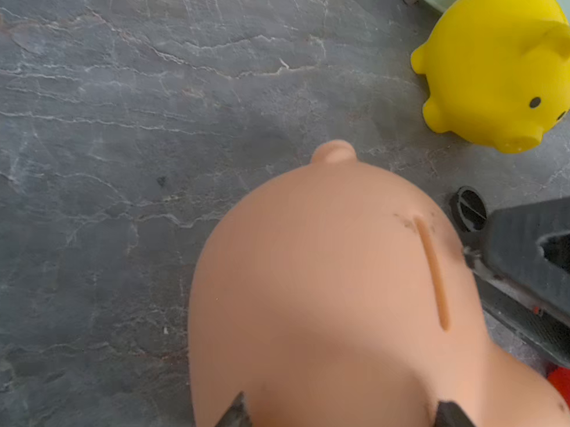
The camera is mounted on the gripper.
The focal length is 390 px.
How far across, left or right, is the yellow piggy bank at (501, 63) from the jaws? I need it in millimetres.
105mm right
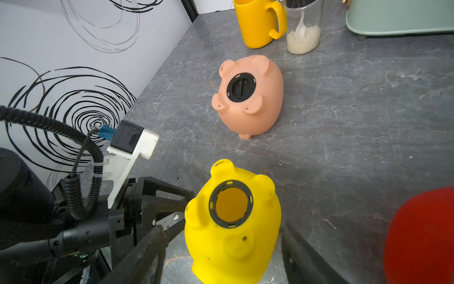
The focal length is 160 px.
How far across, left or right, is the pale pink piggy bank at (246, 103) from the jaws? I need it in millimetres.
31mm right
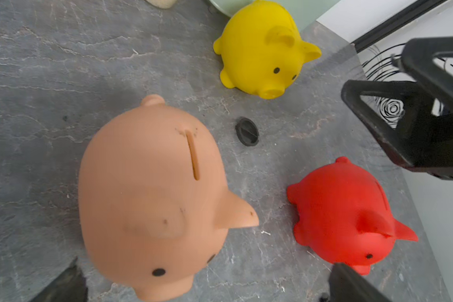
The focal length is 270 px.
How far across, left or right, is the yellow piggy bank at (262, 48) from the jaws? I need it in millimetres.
66mm right
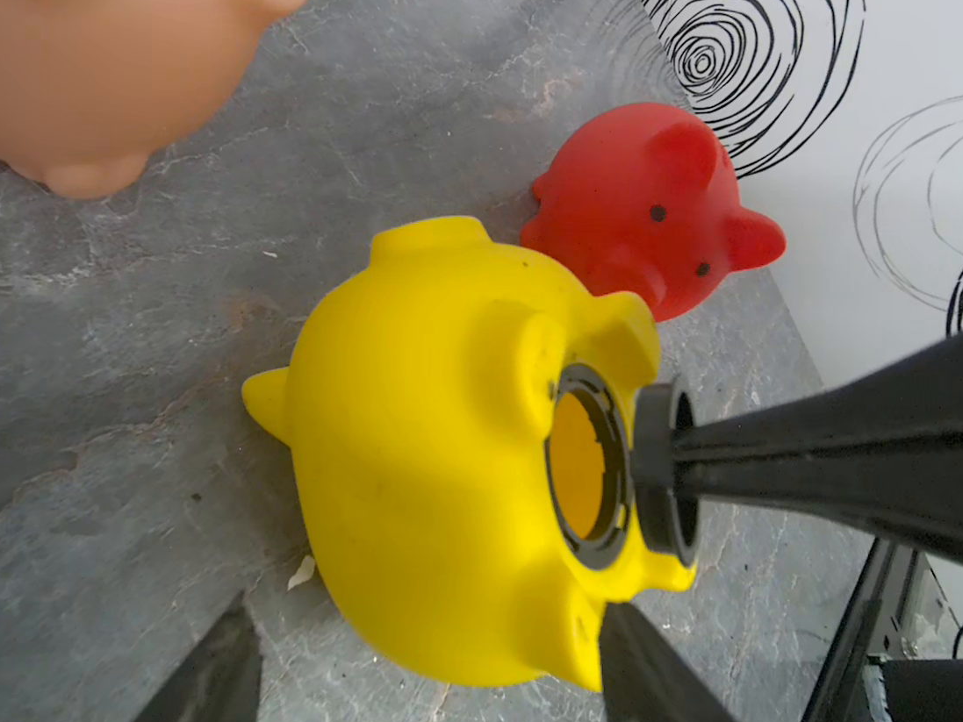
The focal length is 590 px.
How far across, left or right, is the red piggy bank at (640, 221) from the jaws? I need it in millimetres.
101mm right
